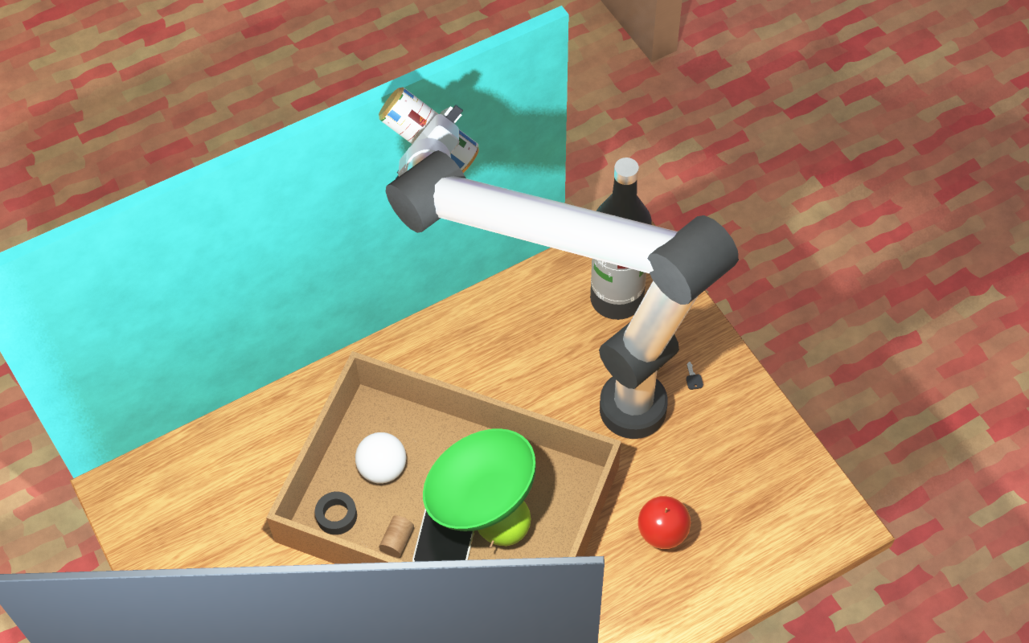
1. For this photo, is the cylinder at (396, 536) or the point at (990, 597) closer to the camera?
cylinder at (396, 536)
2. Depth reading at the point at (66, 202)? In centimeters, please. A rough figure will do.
319
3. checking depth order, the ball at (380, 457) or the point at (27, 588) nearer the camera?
point at (27, 588)
